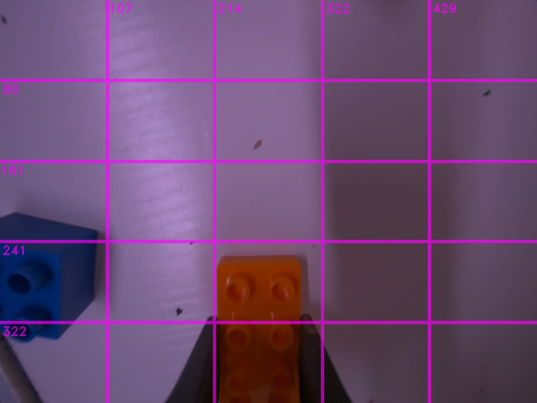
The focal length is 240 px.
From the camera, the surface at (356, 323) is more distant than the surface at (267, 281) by 34 millimetres.
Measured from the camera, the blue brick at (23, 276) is 69 millimetres away.
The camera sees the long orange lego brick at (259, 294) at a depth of 86 millimetres.
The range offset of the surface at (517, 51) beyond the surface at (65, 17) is 21 millimetres.
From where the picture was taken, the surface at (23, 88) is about 75 millimetres away.
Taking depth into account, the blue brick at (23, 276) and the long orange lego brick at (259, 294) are 76 millimetres apart.
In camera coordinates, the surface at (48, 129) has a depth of 79 millimetres.
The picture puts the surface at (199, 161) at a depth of 88 millimetres.
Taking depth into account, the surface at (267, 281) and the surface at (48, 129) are 93 millimetres apart.
